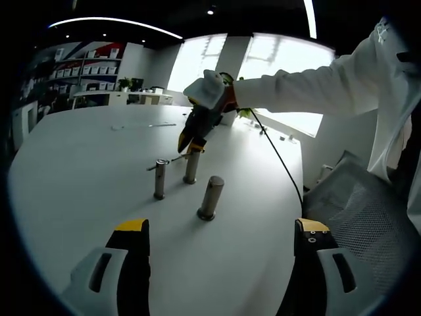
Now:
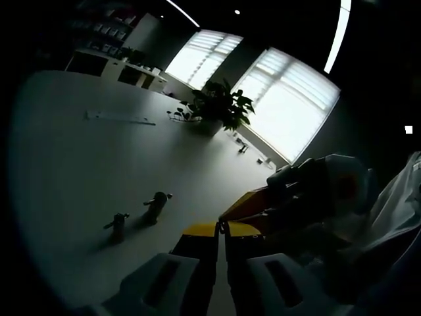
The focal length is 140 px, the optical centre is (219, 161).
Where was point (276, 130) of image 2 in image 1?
hidden
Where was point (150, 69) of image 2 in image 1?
[152, 91]
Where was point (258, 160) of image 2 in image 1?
[280, 137]
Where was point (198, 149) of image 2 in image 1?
[220, 135]
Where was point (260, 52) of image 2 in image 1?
[247, 41]
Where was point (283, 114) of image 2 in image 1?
hidden
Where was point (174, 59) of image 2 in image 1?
[171, 75]
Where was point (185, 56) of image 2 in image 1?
[180, 69]
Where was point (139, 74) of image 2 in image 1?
[143, 97]
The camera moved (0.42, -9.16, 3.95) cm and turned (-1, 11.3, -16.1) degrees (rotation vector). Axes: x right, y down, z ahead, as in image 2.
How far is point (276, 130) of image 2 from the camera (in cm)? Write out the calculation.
Match in image 1: hidden, so can't triangulate
Depth by eye ≈ 229.3 cm
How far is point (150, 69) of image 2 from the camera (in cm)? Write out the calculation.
Match in image 1: (152, 91)
Lens distortion: too large to triangulate
Depth by eye ≈ 284.1 cm
